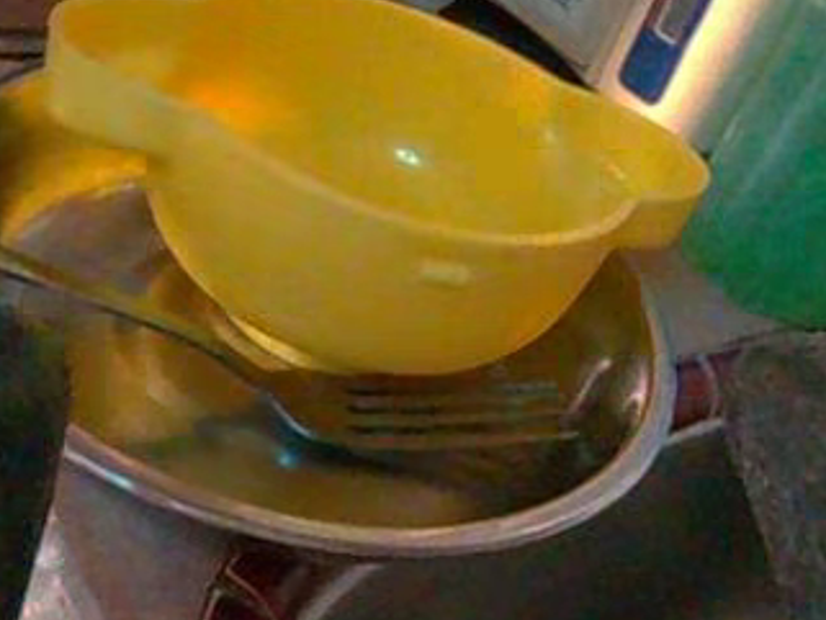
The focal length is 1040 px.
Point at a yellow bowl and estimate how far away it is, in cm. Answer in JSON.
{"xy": [492, 191], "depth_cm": 25.8}
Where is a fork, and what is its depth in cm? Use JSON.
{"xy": [348, 410], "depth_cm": 21.7}
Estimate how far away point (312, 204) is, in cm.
18.5
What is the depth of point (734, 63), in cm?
30.2
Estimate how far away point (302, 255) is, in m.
0.193
